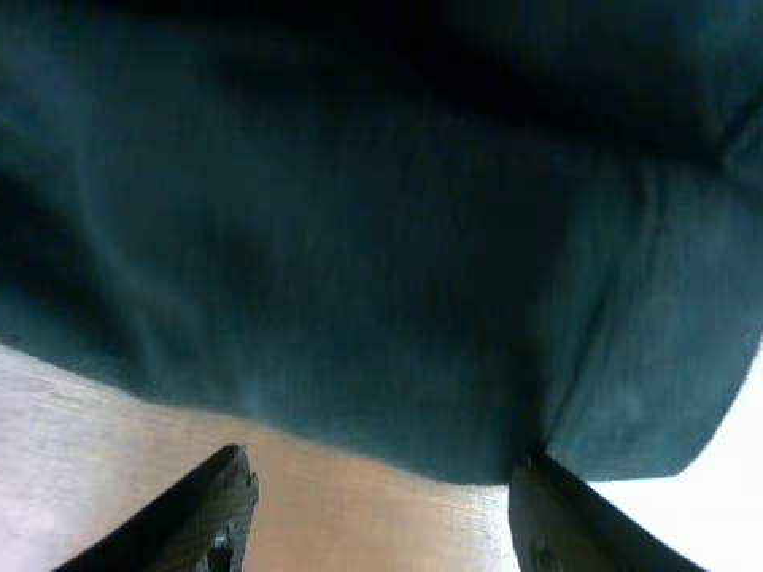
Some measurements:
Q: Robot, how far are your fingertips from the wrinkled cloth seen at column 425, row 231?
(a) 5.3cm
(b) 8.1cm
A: a
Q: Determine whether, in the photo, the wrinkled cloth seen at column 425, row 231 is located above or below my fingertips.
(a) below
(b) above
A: b
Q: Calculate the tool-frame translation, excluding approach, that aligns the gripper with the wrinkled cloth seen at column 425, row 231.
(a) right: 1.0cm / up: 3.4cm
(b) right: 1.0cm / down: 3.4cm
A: a
